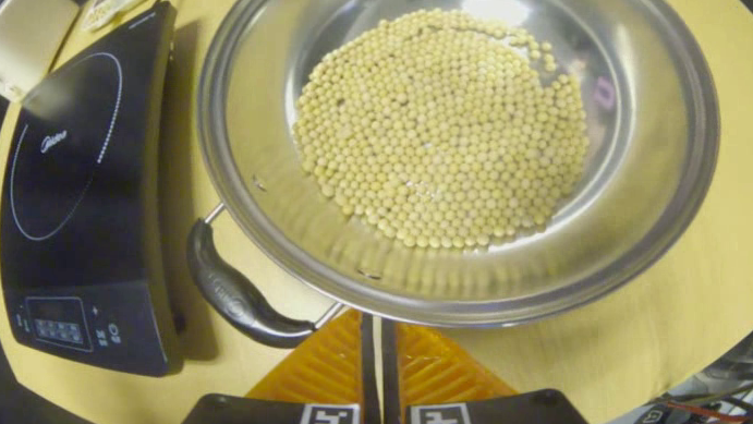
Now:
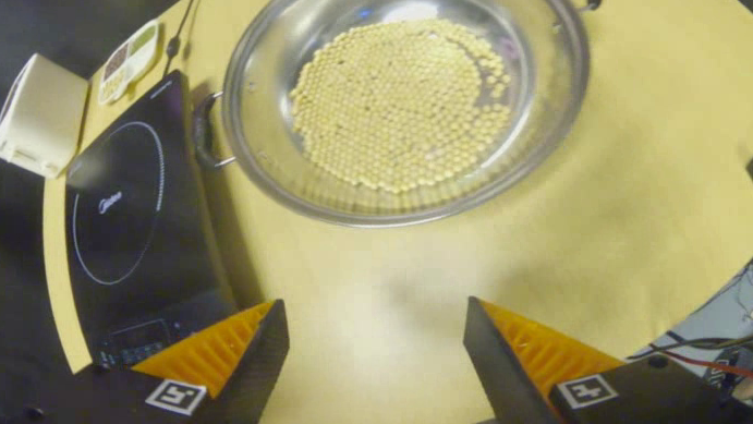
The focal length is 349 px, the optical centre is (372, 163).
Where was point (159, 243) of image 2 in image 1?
[92, 203]
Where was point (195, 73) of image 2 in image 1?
[188, 10]
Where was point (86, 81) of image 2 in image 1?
[78, 6]
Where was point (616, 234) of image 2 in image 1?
[638, 291]
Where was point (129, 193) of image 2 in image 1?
[72, 134]
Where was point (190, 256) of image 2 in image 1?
[121, 228]
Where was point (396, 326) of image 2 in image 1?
hidden
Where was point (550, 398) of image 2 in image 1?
on the gripper
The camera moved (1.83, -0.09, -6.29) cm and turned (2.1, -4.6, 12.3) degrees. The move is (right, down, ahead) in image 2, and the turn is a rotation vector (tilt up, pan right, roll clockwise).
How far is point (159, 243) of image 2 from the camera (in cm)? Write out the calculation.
In image 1: (92, 203)
Lens distortion: too large to triangulate
Estimated depth ≈ 27.0 cm
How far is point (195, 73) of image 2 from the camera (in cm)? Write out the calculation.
In image 1: (188, 10)
Lens distortion: too large to triangulate
Estimated depth ≈ 41.5 cm
